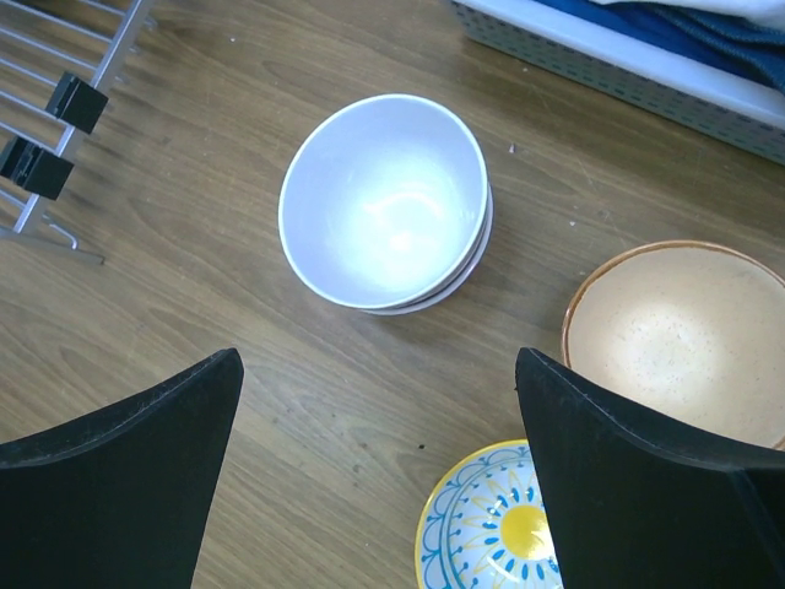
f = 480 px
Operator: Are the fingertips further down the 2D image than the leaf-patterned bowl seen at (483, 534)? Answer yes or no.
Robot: No
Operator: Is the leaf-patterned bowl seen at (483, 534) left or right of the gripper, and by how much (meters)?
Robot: Right by 0.060m
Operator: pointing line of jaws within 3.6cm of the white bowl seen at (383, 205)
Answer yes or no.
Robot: No
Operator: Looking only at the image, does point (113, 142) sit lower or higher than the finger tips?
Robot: Higher
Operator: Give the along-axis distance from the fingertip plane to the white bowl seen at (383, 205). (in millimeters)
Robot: 156mm
